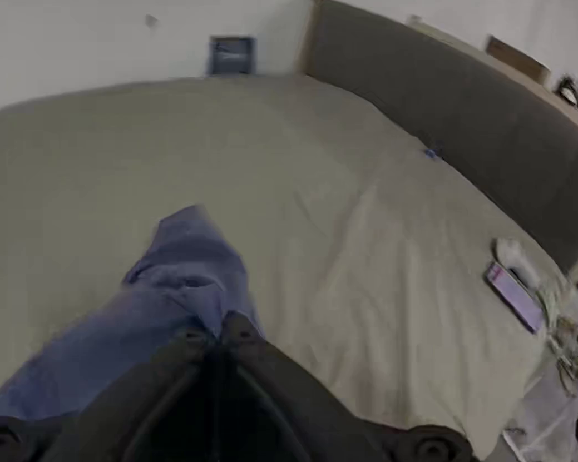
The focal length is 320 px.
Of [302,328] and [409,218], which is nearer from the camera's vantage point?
[302,328]

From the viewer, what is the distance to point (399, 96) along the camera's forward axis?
0.82m

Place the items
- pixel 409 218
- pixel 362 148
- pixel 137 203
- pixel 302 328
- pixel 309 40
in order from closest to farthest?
pixel 302 328, pixel 137 203, pixel 409 218, pixel 362 148, pixel 309 40

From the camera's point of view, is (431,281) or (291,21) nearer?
(431,281)

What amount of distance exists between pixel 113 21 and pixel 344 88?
2.457 feet

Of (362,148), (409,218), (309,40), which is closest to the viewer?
(409,218)

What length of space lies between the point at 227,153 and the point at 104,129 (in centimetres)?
28.8

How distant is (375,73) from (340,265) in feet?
2.15

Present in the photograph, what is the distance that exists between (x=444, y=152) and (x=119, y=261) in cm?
78.3

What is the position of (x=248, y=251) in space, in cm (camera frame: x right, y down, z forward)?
(-5.9, 3.0, 46.4)

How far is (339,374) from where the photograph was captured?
37.5 cm

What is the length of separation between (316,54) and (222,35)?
339 millimetres

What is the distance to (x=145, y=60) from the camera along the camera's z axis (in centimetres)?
79.9

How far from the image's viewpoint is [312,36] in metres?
0.99

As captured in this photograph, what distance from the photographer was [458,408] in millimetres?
383

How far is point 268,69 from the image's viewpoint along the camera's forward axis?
3.675 ft

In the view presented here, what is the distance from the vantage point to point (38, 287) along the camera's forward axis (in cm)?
31.2

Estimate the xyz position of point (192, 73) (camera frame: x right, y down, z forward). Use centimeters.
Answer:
(-31.4, -53.3, 93.5)

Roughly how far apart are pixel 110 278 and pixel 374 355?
1.190 ft

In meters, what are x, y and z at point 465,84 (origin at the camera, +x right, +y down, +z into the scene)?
(0.462, -0.339, 0.668)

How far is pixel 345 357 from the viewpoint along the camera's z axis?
394 mm

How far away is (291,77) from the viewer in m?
1.07

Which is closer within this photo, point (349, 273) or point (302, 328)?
point (302, 328)
